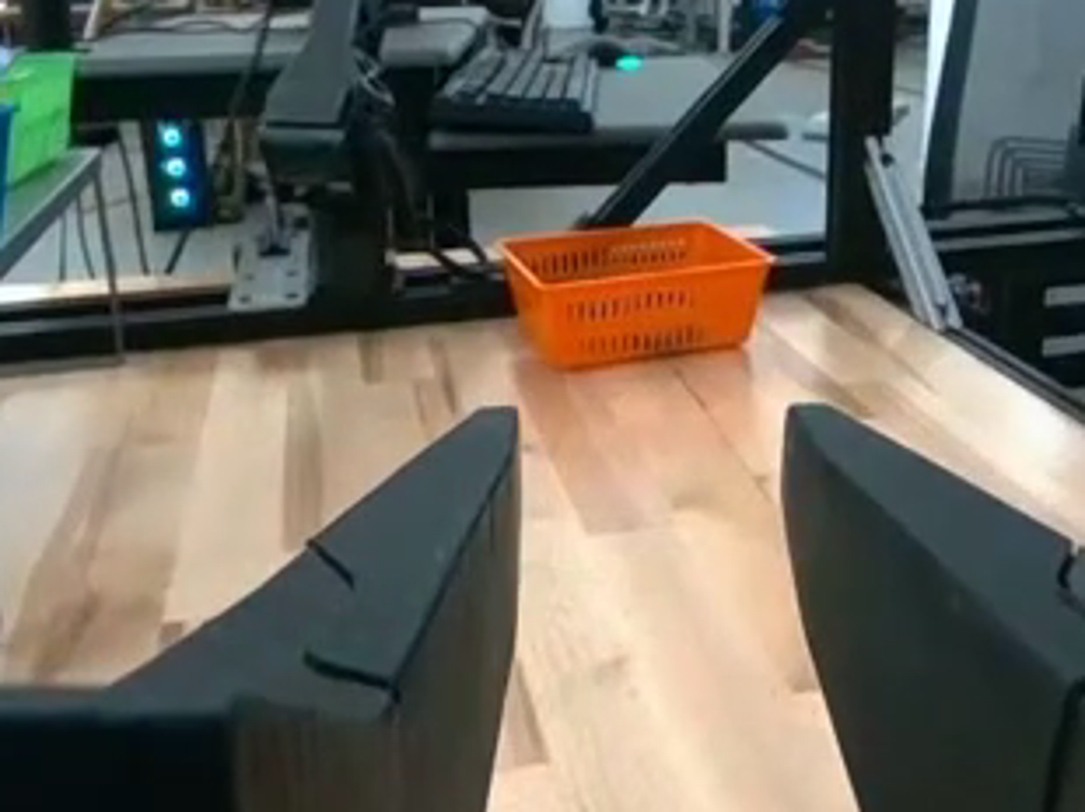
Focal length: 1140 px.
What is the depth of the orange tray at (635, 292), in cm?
68.8
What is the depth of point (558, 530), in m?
0.49
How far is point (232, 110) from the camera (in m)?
1.11
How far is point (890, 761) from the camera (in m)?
0.08
